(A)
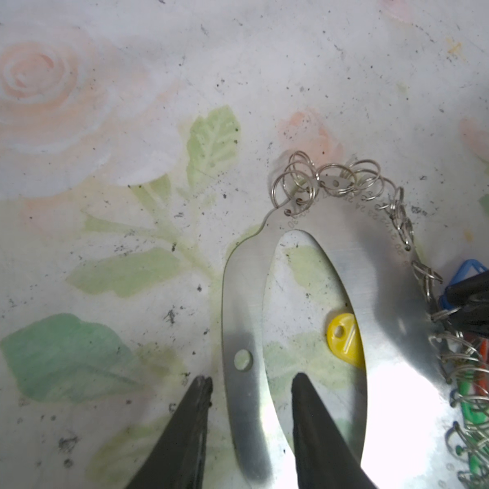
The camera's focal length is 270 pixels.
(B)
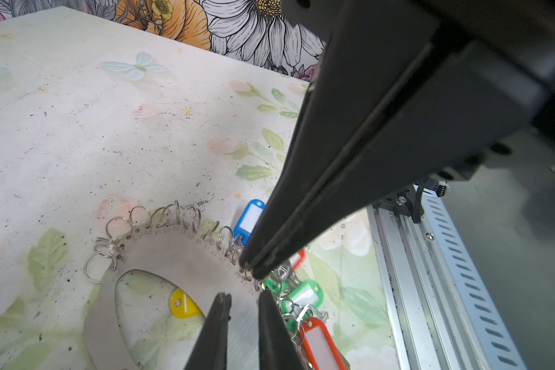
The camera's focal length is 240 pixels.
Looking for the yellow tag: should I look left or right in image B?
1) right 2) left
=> 2
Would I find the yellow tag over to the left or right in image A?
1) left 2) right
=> 2
